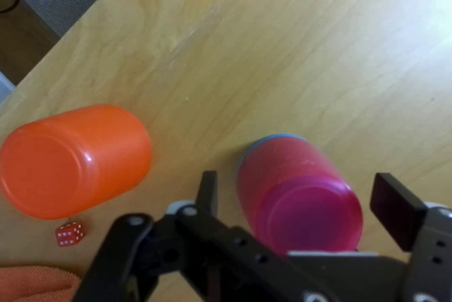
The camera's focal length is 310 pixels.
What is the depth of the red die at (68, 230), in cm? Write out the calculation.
True size: about 1.9 cm
Edges: (66, 222), (72, 245)
Size in pixels = sqrt((72 - 66)^2 + (245 - 222)^2) = 24 px
Depth = focal length * true size / size in pixels = 310 * 1.9 / 24 = 24.5 cm
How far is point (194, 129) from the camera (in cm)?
25.2
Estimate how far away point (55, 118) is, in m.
0.184
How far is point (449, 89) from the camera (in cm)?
24.8
